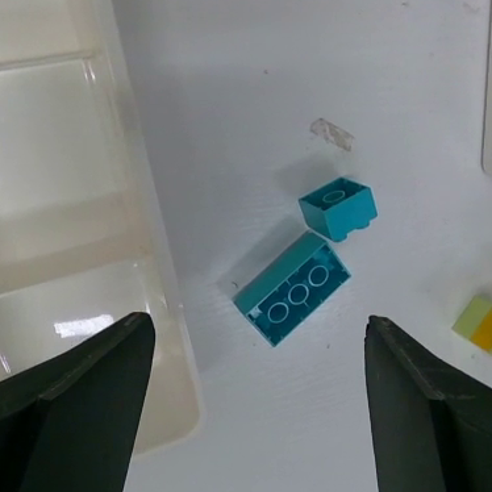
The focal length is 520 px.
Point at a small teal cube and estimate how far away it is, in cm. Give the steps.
Location: (337, 207)
Endpoints: (308, 226), (371, 193)
Apparent size = sqrt((371 - 308)^2 + (226 - 193)^2) = 71 px
Actual size: about 4.1 cm
Depth = focal length * actual size / apparent size = 520 * 4.1 / 71 = 30.0 cm
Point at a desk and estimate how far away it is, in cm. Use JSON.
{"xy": [246, 80], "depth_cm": 27.0}
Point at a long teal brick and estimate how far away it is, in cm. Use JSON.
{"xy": [294, 291], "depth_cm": 30.4}
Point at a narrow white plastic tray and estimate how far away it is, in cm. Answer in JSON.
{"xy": [146, 230], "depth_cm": 21.7}
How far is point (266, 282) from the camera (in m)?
0.30
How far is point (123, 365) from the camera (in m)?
0.12
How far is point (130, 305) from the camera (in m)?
0.28
